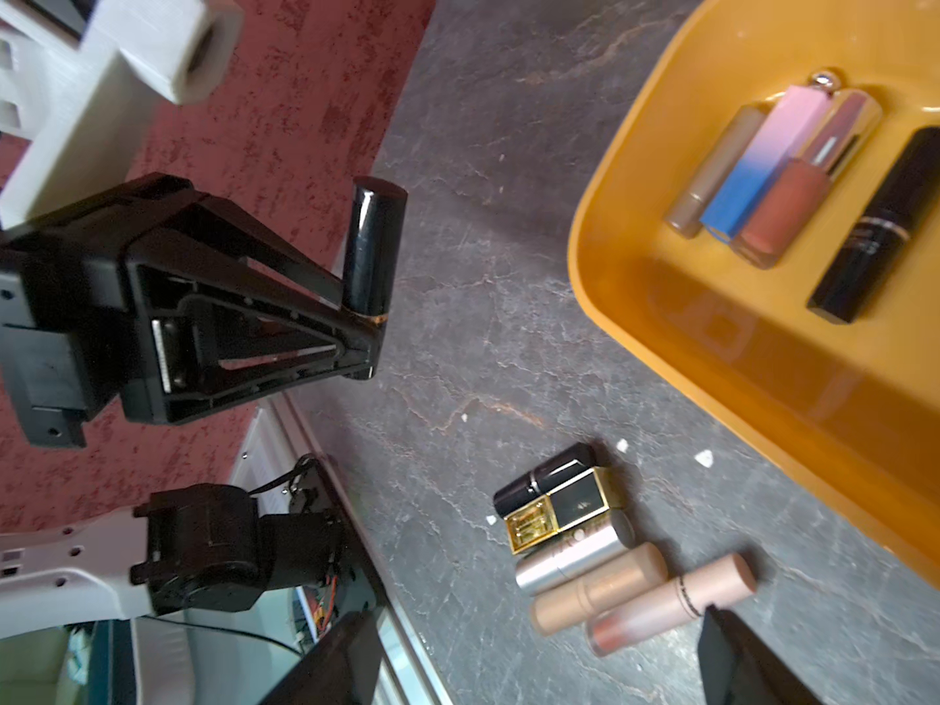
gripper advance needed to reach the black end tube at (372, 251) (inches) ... 4.4
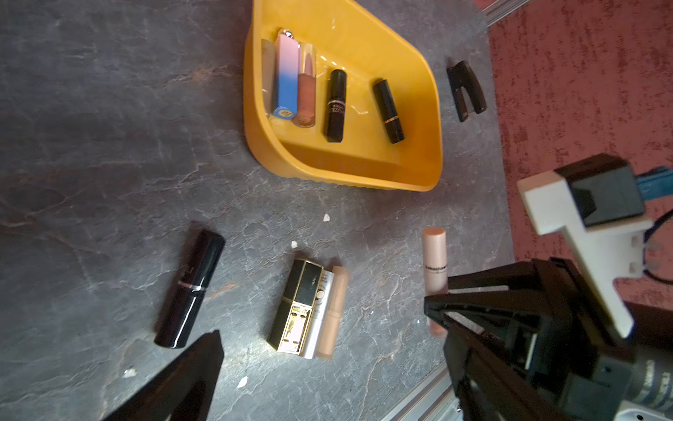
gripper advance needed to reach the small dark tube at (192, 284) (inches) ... 2.6
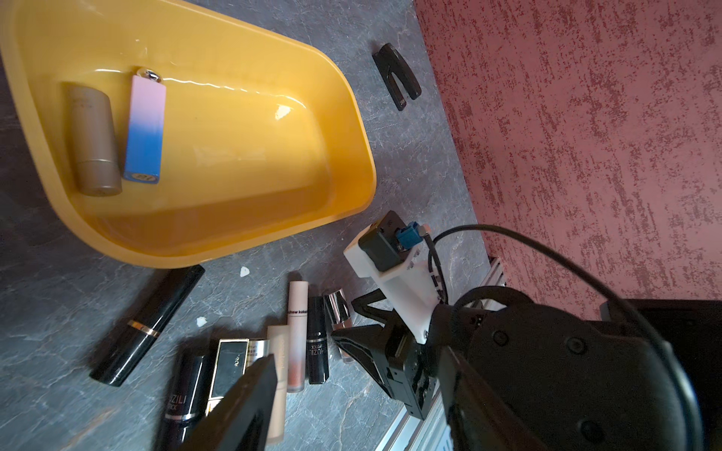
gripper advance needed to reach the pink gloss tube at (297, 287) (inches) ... 5.3
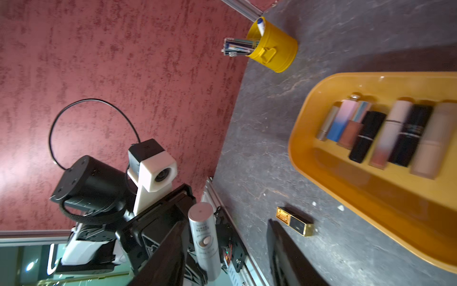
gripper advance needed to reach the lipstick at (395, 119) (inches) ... 5.8
